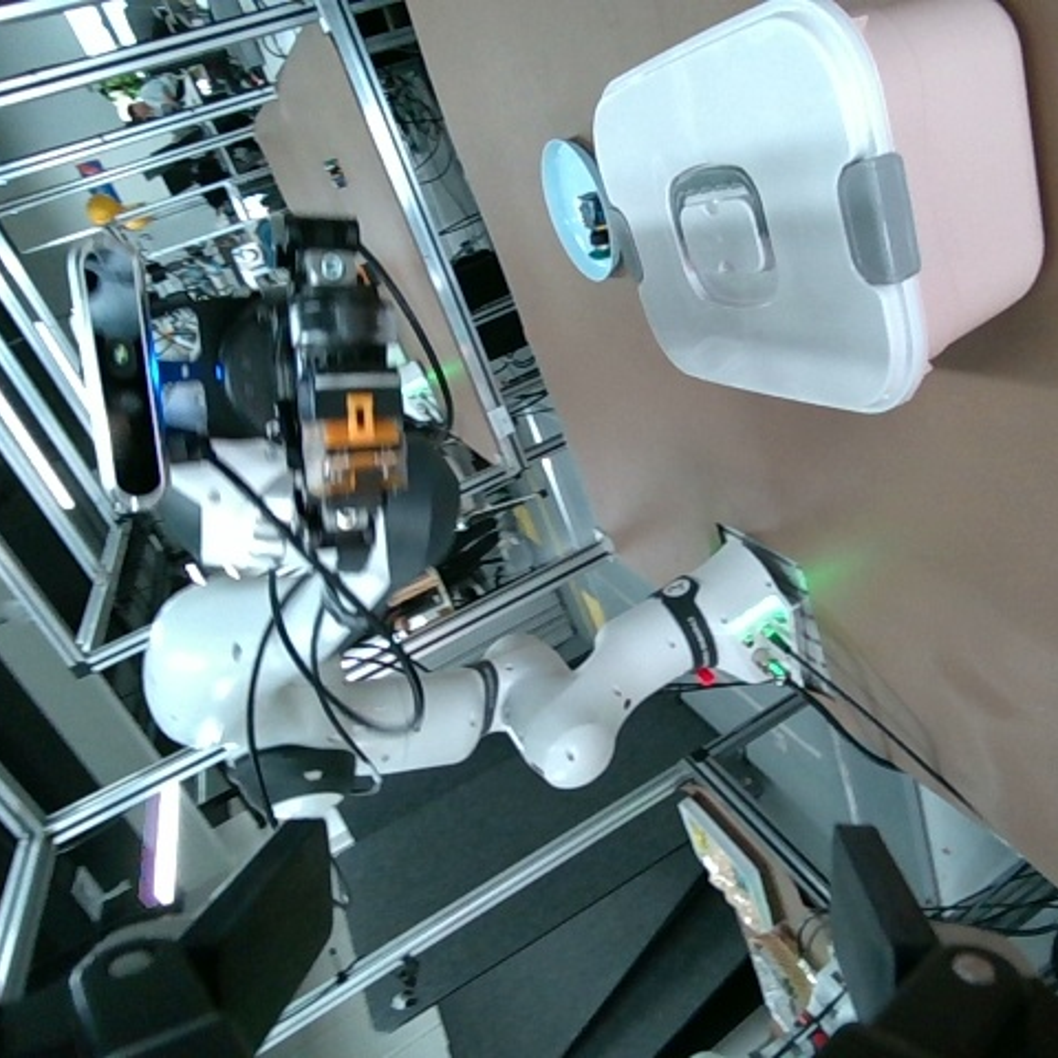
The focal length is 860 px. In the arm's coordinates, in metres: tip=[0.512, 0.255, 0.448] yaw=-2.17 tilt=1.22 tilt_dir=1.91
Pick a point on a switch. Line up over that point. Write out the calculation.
Switch: pixel (355, 430)
Going straight down, the gripper lands: right of the picture
Offset right in the picture ≈ -0.205 m
Offset up in the picture ≈ -0.084 m
Picture right, in the arm's axes = (cos(yaw), sin(yaw)) = (cos(-2.17), sin(-2.17)) = (-0.564, -0.826)
Picture up, in the arm's axes = (-sin(yaw), cos(yaw)) = (0.826, -0.564)
Move = offset right × picture right + offset up × picture up = -0.205 × (-0.564, -0.826) + (-0.084) × (0.826, -0.564) = (0.046, 0.217) m
Goal = tip + move = (0.512, 0.255) + (0.046, 0.217) = (0.558, 0.472) m
Length of the move = √(0.046² + 0.217²) = 0.222 m
Already lined up (within 0.02 m)? 0.222 ≥ 0.02, so no
